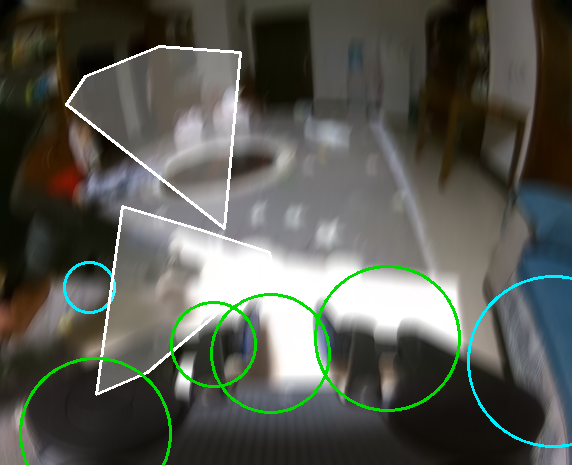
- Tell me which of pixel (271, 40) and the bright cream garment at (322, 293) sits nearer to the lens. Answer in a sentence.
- The bright cream garment at (322, 293) is closer.
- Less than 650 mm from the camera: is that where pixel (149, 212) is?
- yes
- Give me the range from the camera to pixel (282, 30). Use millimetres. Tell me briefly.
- Somewhere near 3559 mm.
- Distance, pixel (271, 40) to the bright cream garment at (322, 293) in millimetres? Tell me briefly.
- Somewhere around 5144 mm.
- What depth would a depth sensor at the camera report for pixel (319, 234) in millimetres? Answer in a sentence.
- It's roughly 287 mm from the lens.
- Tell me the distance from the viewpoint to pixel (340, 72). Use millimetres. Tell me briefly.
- Close to 3879 mm.
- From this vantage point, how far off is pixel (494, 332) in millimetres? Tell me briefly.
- Looks like 821 mm.
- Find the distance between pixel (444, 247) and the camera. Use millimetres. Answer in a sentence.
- That's 1296 mm.
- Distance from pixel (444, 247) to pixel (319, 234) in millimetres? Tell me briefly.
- Straight line: 1319 mm.
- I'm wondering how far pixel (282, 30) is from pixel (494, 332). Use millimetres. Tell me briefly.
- Close to 5110 mm.
